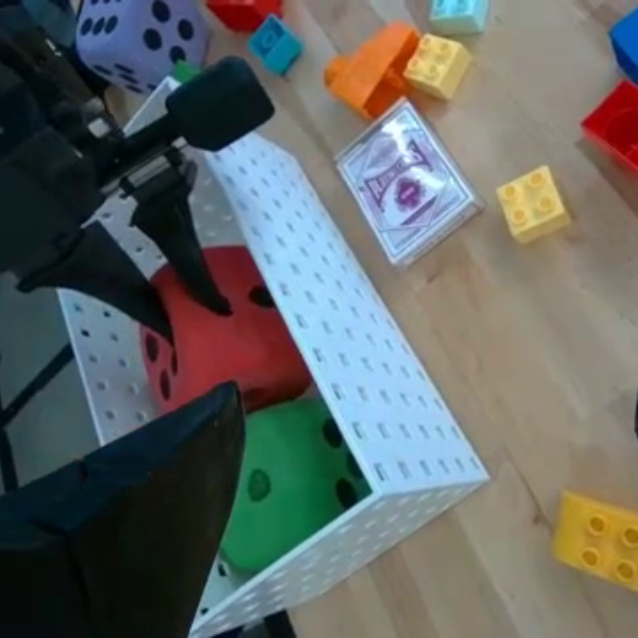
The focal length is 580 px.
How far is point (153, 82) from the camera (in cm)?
51.0
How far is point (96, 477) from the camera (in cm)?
6.9
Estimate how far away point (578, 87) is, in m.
0.343
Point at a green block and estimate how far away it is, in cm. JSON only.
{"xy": [302, 484], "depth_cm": 29.3}
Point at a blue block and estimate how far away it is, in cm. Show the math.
Pixel: (273, 43)
Endpoints: (259, 30), (291, 61)
Size in the image = sqrt((291 - 259)^2 + (61 - 30)^2) = 45 px
Actual size: about 3.6 cm
Distance = focal length * actual size / size in the image = 580 * 3.6 / 45 = 46.4 cm
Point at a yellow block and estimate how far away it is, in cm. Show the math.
Pixel: (612, 543)
Endpoints: (611, 580), (632, 512)
Size in the image = sqrt((632 - 611)^2 + (580 - 512)^2) = 71 px
Actual size: about 3.3 cm
Distance = focal length * actual size / size in the image = 580 * 3.3 / 71 = 27.0 cm
